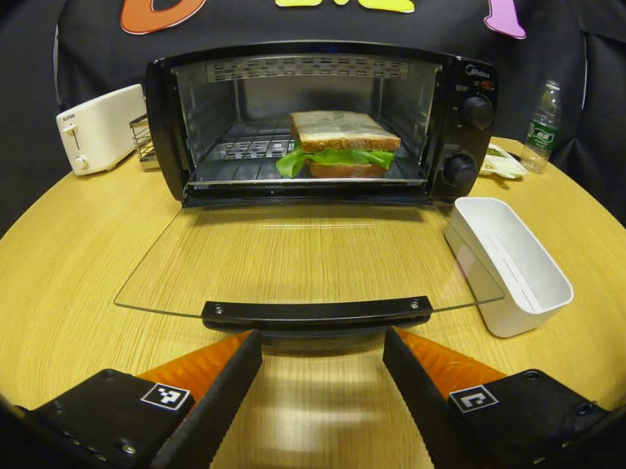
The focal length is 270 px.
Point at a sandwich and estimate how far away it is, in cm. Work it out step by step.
Position in the image: (345, 146)
Edges: (295, 144), (399, 144)
Apparent size = 399 - 295 = 104 px
Physical size: about 10.6 cm
Depth = focal length * physical size / apparent size = 270 * 10.6 / 104 = 27.5 cm
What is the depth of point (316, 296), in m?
0.211
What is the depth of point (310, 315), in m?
0.150
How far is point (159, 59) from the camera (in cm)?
16.6
